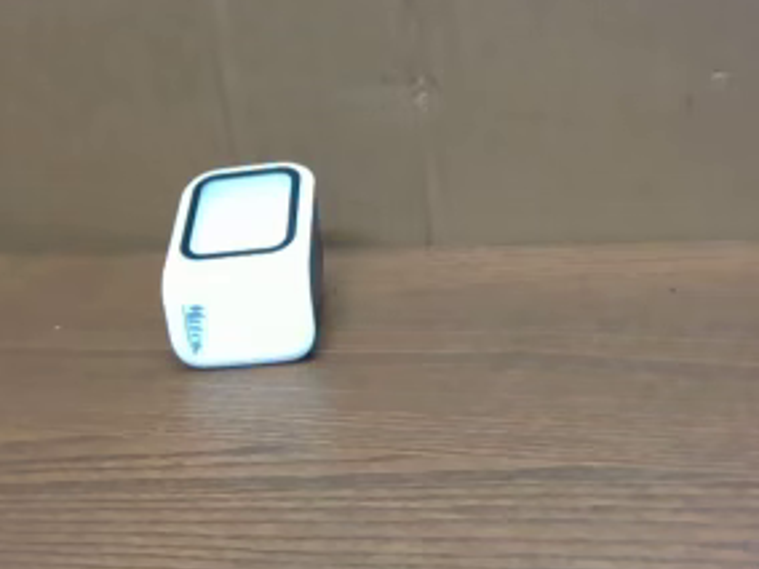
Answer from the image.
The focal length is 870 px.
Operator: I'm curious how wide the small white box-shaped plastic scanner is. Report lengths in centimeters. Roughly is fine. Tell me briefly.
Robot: I'd estimate 9cm.
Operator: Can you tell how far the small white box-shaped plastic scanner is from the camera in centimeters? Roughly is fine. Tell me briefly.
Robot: The small white box-shaped plastic scanner sits about 52cm away.
